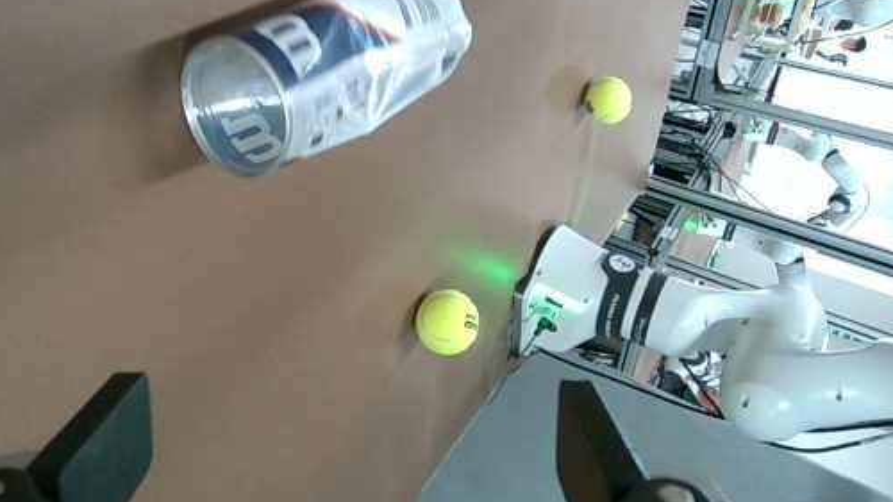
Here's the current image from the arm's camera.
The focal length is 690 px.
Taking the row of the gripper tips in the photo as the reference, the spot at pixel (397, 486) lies below it.
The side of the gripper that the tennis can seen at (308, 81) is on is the left.
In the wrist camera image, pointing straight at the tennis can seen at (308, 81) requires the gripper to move up.
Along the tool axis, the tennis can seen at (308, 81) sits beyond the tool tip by 8.8 in.
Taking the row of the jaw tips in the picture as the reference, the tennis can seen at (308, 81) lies above it.
